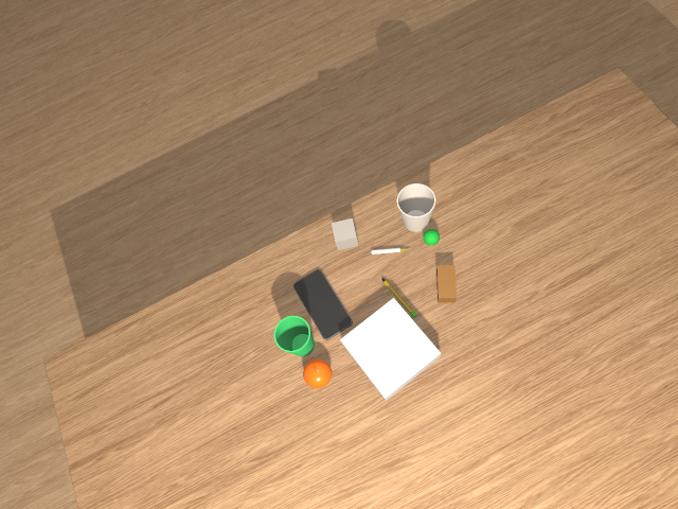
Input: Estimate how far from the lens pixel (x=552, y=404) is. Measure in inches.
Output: 40.0
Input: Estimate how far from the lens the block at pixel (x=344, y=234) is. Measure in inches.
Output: 45.8
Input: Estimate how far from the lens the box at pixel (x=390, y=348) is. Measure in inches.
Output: 41.5
